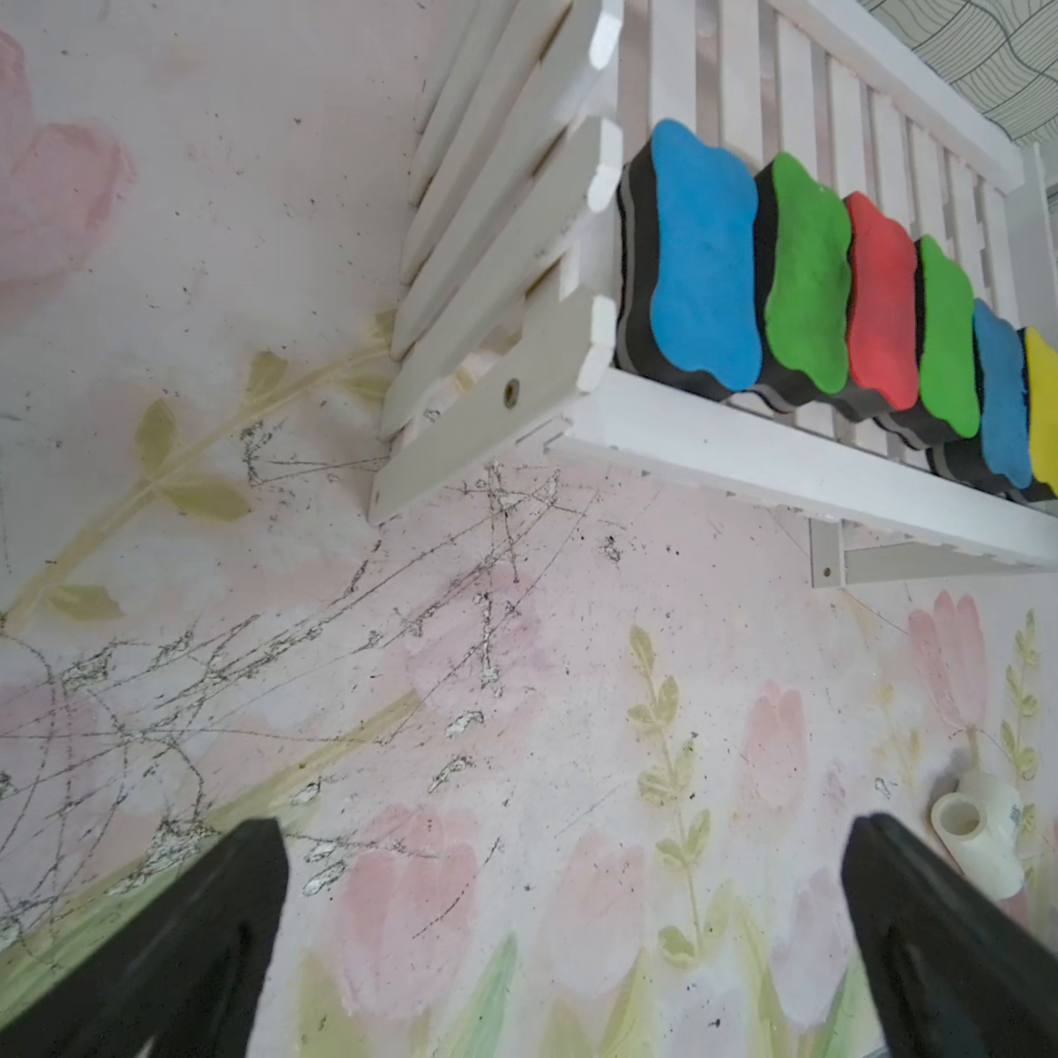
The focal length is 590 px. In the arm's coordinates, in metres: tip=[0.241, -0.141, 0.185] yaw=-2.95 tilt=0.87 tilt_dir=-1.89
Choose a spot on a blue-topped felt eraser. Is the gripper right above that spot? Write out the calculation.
Blue-topped felt eraser: pixel (685, 192)
Spot straight below the gripper: (354, 753)
Offset right in the picture ~ 0.045 m
Offset up in the picture ~ 0.146 m
Picture right, in the arm's axes = (cos(yaw), sin(yaw)) = (cos(-2.95), sin(-2.95)) = (-0.982, -0.190)
Picture up, in the arm's axes = (-sin(yaw), cos(yaw)) = (0.190, -0.982)
Move = offset right * picture right + offset up * picture up = 0.045 * (-0.982, -0.190) + 0.146 * (0.190, -0.982) = (-0.016, -0.152) m
New position = tip + move = (0.241, -0.141) + (-0.016, -0.152) = (0.225, -0.293) m
Length of the move = sqrt((-0.016)**2 + (-0.152)**2) = 0.153 m
Lined up (within 0.02 m)? 0.153 >= 0.02, so no
